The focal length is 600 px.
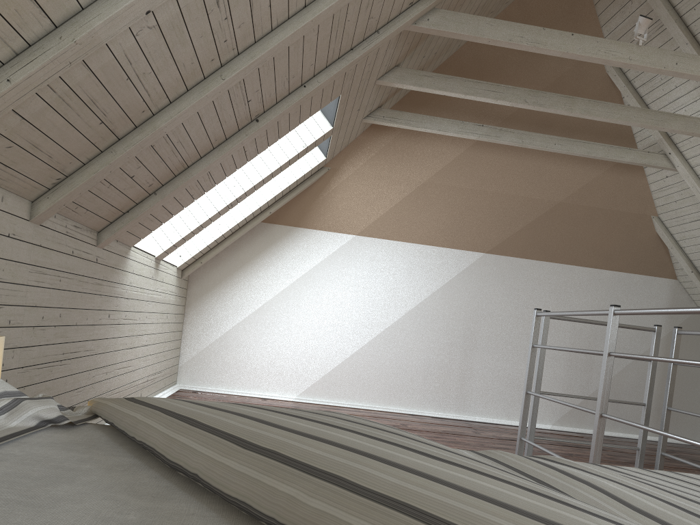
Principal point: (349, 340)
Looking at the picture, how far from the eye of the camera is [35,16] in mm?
1088

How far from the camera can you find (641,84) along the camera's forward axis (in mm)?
3695

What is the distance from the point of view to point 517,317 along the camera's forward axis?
4668 millimetres

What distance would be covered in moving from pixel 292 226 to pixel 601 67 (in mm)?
2301

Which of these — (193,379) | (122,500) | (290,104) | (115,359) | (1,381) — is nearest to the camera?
(122,500)

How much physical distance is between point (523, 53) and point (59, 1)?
3314mm

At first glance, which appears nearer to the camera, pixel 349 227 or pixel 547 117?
pixel 547 117

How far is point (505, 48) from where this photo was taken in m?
3.73

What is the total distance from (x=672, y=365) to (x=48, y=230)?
308cm

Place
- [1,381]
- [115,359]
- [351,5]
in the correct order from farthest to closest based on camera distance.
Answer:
1. [115,359]
2. [351,5]
3. [1,381]

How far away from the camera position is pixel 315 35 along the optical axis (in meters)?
2.03

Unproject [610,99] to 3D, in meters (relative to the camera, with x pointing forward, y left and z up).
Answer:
(3.92, -1.70, 1.57)

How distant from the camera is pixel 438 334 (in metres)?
4.61

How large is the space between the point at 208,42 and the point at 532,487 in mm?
1558

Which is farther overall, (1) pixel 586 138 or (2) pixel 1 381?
(1) pixel 586 138

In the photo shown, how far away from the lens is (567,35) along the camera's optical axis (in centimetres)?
255

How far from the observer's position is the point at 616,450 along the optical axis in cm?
402

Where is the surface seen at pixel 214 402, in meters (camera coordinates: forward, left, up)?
(0.71, 0.16, -0.07)

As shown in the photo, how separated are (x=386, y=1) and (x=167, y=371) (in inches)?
106

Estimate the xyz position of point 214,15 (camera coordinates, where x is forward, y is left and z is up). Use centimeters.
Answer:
(149, 34, 81)

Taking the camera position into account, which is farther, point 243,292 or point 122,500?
point 243,292

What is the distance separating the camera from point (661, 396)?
4805mm

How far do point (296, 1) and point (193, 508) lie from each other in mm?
1657
